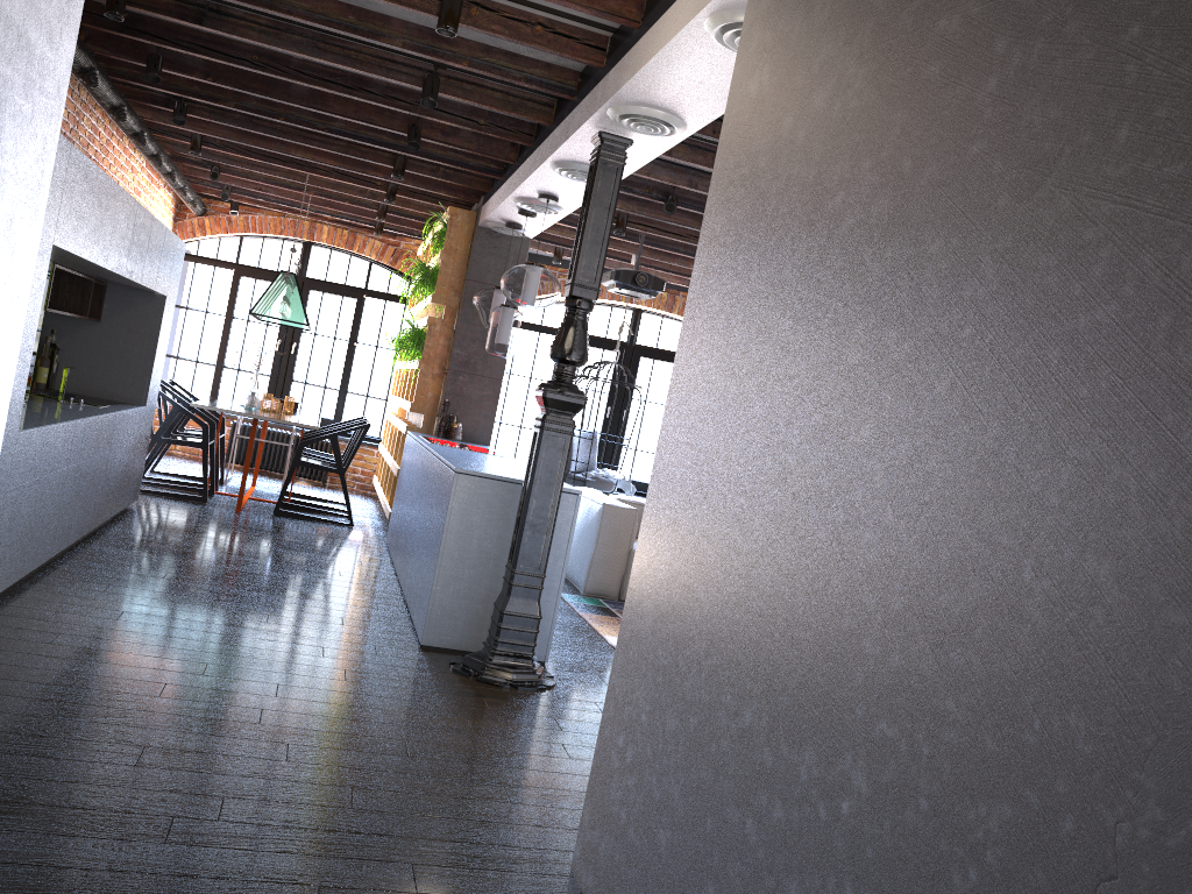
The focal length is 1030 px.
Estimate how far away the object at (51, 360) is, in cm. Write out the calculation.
Opposite edges: (52, 329), (46, 391)
Physical size ≈ 38.0 cm
Size in the image = √((52 − 46)² + (391 − 329)²) = 62 px
Depth = focal length × physical size ÷ size in the image = 1030 × 38.0 ÷ 62 = 631.3 cm
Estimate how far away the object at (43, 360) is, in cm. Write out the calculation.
Opposite edges: (46, 336), (39, 392)
Physical size ≈ 34.1 cm
Size in the image = √((46 − 39)² + (392 − 336)²) = 56 px
Depth = focal length × physical size ÷ size in the image = 1030 × 34.1 ÷ 56 = 627.2 cm
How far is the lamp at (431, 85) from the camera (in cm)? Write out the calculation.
Opposite edges: (435, 66), (429, 109)
Physical size ≈ 21.0 cm
Size in the image = √((435 − 429)² + (109 − 66)²) = 43 px
Depth = focal length × physical size ÷ size in the image = 1030 × 21.0 ÷ 43 = 503.0 cm
